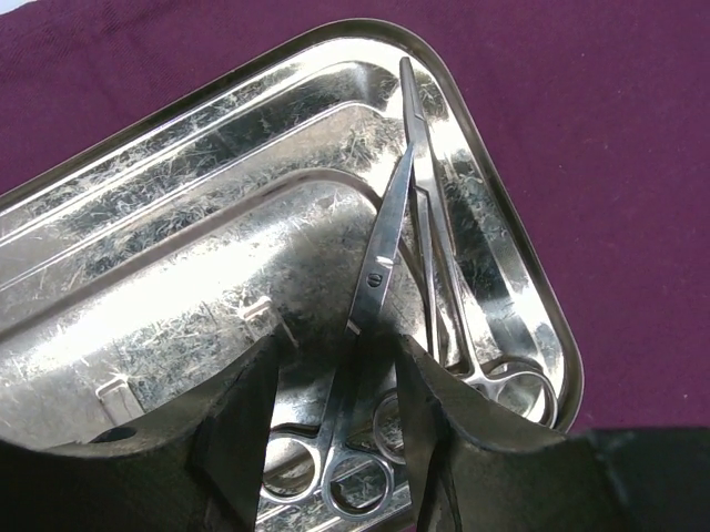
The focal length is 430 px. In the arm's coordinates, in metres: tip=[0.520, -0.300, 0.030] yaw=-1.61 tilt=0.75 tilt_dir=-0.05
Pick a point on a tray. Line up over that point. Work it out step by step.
Tray: pixel (213, 224)
Going straight down, the gripper lands at: (338, 339)
Offset right in the image ≈ -0.042 m
Offset up in the image ≈ 0.039 m
Image right, in the arm's axes = (cos(yaw), sin(yaw)) = (cos(-1.61), sin(-1.61)) = (-0.039, -0.999)
Image up, in the arm's axes = (-sin(yaw), cos(yaw)) = (0.999, -0.039)
Move = offset right × image right + offset up × image up = -0.042 × (-0.039, -0.999) + 0.039 × (0.999, -0.039) = (0.041, 0.040) m
New position = tip + move = (0.520, -0.300) + (0.041, 0.040) = (0.561, -0.260) m
Length of the move = √(0.041² + 0.040²) = 0.057 m
Already lined up (within 0.02 m)? 0.057 ≥ 0.02, so no
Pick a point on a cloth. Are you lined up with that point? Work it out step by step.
Cloth: pixel (585, 93)
Going straight down, the gripper lands at: (338, 339)
Offset right in the image ≈ 0.083 m
Offset up in the image ≈ 0.084 m
Image right, in the arm's axes = (cos(yaw), sin(yaw)) = (cos(-1.61), sin(-1.61)) = (-0.039, -0.999)
Image up, in the arm's axes = (-sin(yaw), cos(yaw)) = (0.999, -0.039)
Move = offset right × image right + offset up × image up = 0.083 × (-0.039, -0.999) + 0.084 × (0.999, -0.039) = (0.081, -0.086) m
New position = tip + move = (0.520, -0.300) + (0.081, -0.086) = (0.601, -0.386) m
Length of the move = √(0.081² + (-0.086)²) = 0.118 m
Lined up (within 0.02 m)? 0.118 ≥ 0.02, so no
